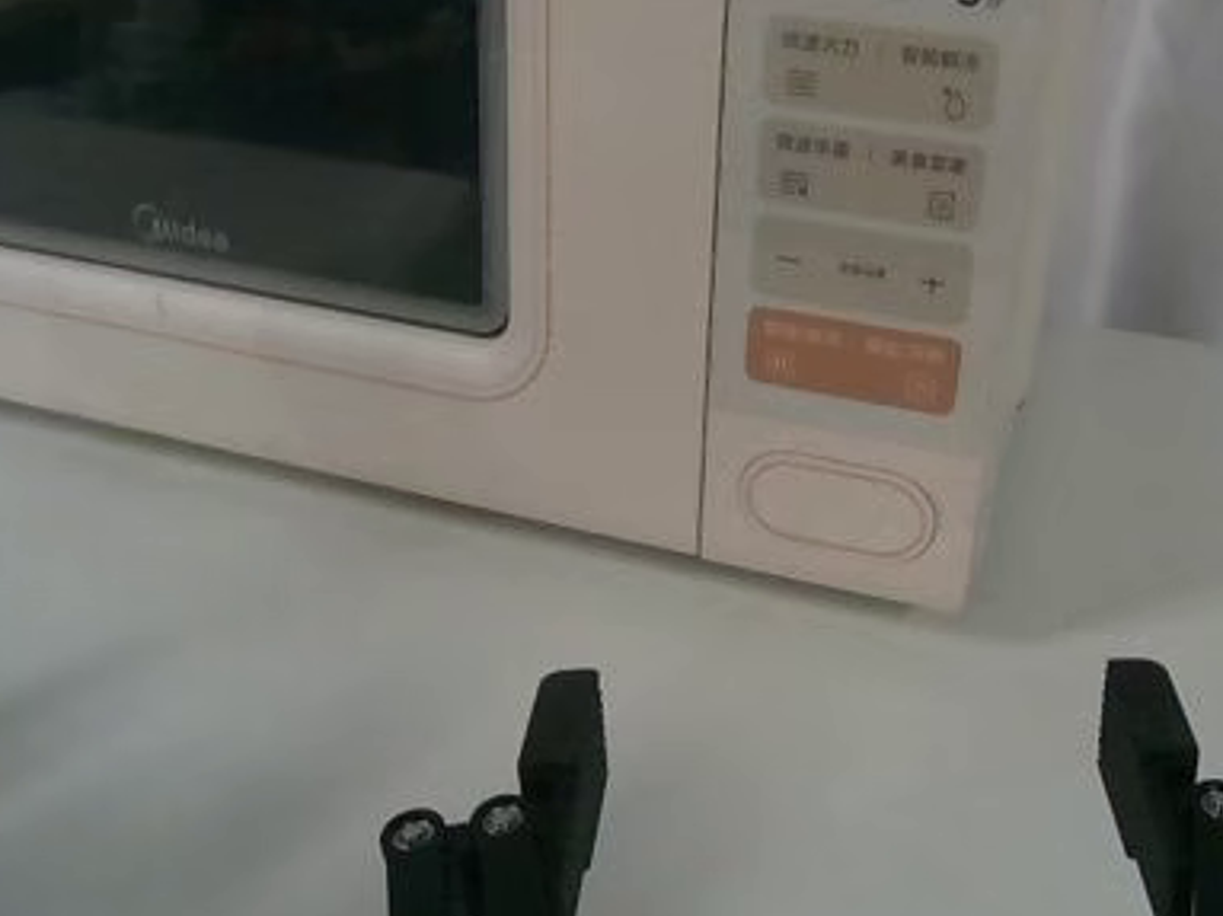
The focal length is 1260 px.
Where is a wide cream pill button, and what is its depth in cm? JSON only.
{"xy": [844, 499], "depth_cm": 35.8}
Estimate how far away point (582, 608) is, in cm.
37.5
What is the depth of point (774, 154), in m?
0.33
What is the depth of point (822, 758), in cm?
32.7
